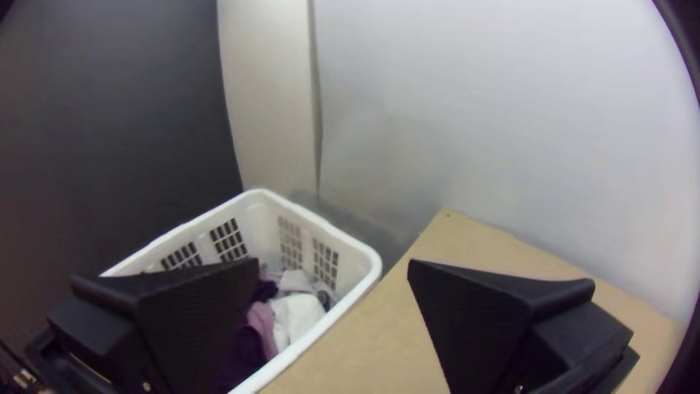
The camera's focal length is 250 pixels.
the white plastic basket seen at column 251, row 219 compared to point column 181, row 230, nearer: Point column 181, row 230
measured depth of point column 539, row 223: 39.5cm
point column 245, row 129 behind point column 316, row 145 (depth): 23.6cm
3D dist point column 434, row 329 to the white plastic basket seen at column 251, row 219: 61.1cm
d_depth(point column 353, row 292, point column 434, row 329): 28.9cm
